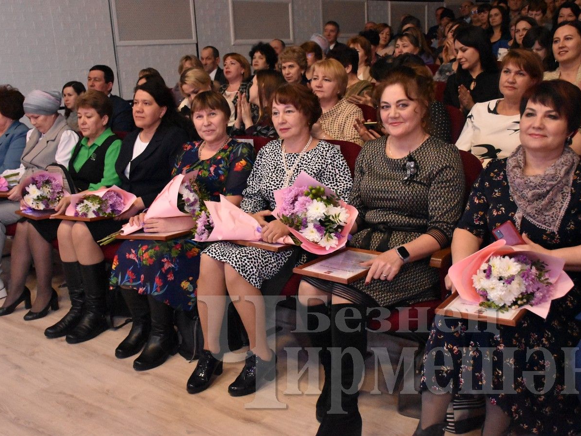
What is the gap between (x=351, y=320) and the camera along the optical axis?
2180 millimetres

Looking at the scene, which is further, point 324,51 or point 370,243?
point 324,51

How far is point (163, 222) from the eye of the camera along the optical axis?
9.27 ft

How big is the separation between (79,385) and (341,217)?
1460mm

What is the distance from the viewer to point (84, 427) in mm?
2394

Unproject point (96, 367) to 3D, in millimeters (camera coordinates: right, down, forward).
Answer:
(-934, 718, 2898)

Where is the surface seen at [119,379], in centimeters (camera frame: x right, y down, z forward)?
(-78, 74, 277)

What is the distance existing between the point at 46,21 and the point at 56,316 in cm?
395

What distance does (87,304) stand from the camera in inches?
129

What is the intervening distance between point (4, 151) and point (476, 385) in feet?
11.5

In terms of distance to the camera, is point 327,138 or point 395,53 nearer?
point 327,138

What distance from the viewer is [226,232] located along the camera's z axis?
8.03ft

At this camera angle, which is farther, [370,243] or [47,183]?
[47,183]

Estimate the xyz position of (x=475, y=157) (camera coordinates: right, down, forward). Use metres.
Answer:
(0.75, -0.25, 2.45)

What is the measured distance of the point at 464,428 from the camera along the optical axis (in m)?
2.22

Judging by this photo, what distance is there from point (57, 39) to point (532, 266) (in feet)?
19.5

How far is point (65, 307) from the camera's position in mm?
3657

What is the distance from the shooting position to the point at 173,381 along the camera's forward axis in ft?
8.93

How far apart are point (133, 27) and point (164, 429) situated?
5.69 metres

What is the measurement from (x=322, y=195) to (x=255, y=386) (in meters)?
0.91

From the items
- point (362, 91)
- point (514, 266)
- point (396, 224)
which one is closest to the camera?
point (514, 266)

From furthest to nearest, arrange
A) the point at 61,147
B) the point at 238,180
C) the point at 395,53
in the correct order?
the point at 395,53 → the point at 61,147 → the point at 238,180

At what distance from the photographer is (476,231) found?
2.16m
